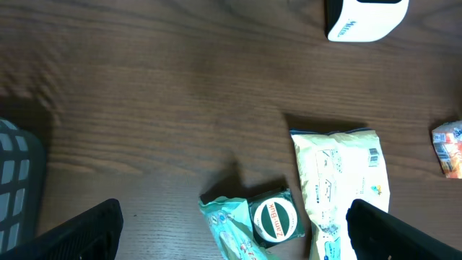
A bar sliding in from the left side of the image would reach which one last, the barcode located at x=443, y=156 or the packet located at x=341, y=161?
The barcode
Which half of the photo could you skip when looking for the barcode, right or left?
Left
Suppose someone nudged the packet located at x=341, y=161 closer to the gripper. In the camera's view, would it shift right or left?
Left
